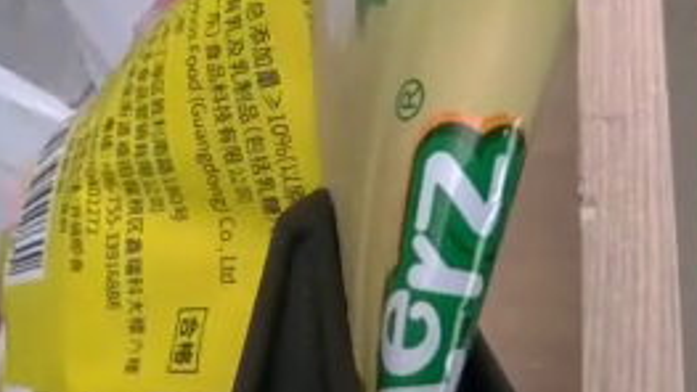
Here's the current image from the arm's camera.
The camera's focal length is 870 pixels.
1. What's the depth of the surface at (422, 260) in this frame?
79 mm
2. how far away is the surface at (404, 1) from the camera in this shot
85 mm
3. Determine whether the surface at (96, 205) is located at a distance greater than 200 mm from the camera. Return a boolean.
False
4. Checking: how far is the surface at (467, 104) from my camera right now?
78 mm
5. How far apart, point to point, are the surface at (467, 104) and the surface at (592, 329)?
171 mm
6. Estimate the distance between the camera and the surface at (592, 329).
234 mm
